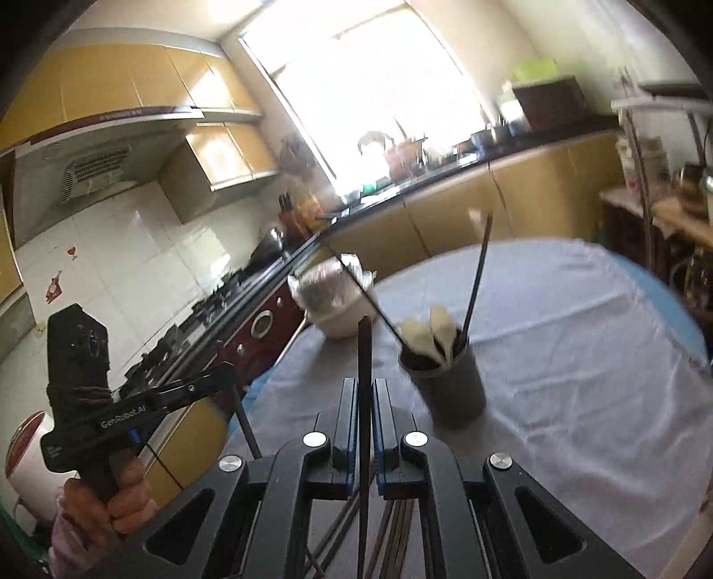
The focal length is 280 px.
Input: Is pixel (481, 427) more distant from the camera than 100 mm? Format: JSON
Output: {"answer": true}
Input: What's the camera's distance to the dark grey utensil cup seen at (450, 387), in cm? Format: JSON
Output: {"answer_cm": 26.7}
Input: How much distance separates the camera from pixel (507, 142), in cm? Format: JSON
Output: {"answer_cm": 108.0}
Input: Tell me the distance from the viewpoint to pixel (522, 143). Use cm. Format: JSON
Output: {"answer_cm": 90.9}
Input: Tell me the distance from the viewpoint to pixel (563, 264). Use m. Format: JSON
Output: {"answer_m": 0.420}
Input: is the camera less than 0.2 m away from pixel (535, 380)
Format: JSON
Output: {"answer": false}
